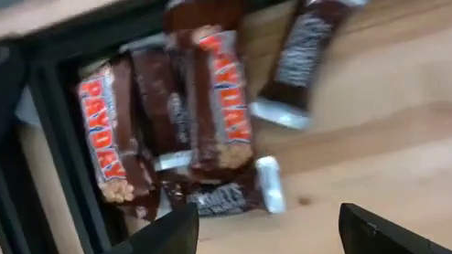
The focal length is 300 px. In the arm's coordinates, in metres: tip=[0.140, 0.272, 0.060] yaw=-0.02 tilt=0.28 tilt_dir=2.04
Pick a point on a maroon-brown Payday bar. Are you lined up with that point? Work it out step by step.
Maroon-brown Payday bar: pixel (321, 15)
Where the gripper would land: (277, 189)
Gap right in the picture ≈ 0.023 m
Gap up in the picture ≈ 0.093 m
Picture right, in the arm's axes = (cos(yaw), sin(yaw)) = (cos(-0.02), sin(-0.02)) = (1.000, -0.020)
Picture up, in the arm's axes = (-sin(yaw), cos(yaw)) = (0.020, 1.000)
Move = gap right × picture right + gap up × picture up = 0.023 × (1.000, -0.020) + 0.093 × (0.020, 1.000) = (0.025, 0.093) m
Goal = tip + move = (0.140, 0.272) + (0.025, 0.093) = (0.165, 0.365) m
Distance to move = √(0.025² + 0.093²) = 0.096 m
Lined up (within 0.02 m)? 0.096 ≥ 0.02, so no
